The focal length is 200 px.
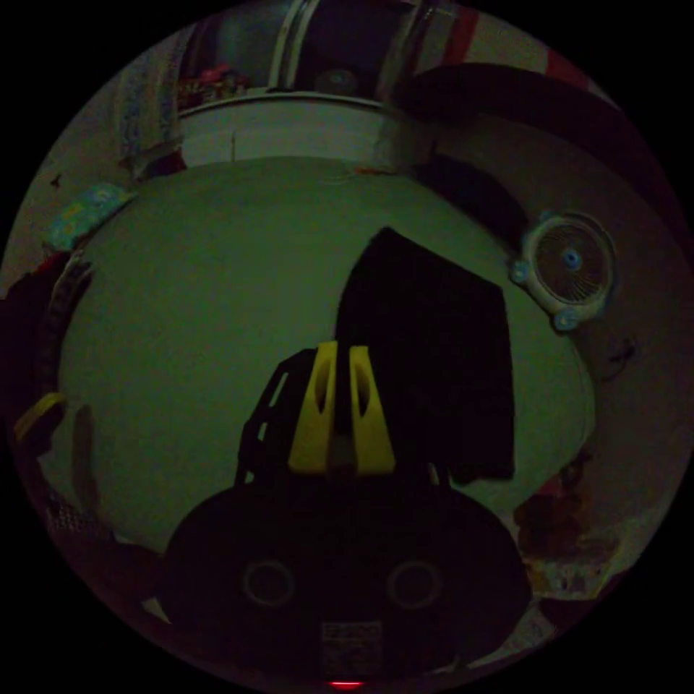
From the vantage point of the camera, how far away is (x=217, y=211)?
0.430 metres

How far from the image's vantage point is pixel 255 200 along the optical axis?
476 mm

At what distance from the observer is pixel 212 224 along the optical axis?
0.391 m

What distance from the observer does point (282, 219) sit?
0.423 meters

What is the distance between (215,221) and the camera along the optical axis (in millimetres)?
399

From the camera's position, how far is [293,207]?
467mm

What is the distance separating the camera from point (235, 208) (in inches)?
17.38

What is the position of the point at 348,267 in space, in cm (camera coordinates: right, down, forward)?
(-0.1, -15.8, 35.7)

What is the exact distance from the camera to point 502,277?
1.532 ft

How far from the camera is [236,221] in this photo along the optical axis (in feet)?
1.320
